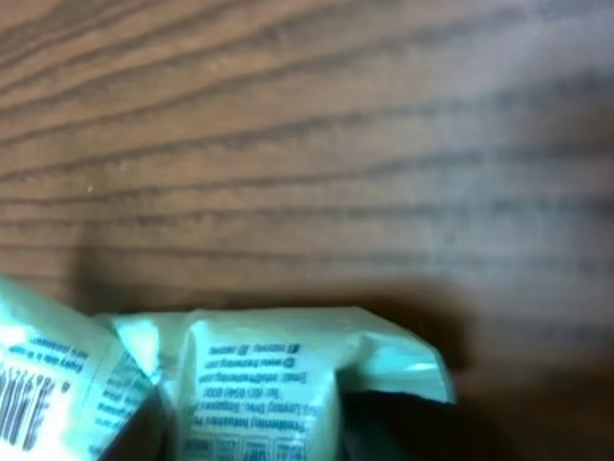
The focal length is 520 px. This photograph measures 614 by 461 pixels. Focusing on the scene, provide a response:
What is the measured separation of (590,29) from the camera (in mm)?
80

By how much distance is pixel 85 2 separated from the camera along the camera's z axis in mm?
127

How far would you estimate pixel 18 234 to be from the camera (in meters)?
0.152

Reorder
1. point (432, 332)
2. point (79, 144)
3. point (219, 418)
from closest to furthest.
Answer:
point (219, 418)
point (432, 332)
point (79, 144)

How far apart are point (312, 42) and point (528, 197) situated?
0.158 ft

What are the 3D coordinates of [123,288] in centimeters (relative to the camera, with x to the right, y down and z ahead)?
(-4.9, 1.5, 13.4)

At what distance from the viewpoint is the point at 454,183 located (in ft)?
0.302

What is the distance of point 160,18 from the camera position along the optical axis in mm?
116

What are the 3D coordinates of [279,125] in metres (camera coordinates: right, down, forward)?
(-0.006, -0.022, 0.106)

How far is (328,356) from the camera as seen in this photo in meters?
0.080

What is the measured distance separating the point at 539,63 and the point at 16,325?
0.105 meters

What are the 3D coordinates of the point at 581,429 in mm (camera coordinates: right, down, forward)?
(44, 32, 88)

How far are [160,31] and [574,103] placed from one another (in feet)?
0.284

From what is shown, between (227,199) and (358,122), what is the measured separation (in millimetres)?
34

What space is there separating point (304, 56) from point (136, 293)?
0.073 m

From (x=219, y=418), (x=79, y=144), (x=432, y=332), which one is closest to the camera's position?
(x=219, y=418)

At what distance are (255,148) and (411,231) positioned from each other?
0.121 feet

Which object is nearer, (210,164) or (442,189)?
(442,189)

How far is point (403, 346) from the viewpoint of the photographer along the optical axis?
85 millimetres

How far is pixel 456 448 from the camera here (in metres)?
0.098

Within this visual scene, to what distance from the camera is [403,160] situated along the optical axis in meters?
0.096

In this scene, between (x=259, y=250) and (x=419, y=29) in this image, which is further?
(x=259, y=250)

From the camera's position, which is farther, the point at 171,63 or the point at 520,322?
the point at 171,63
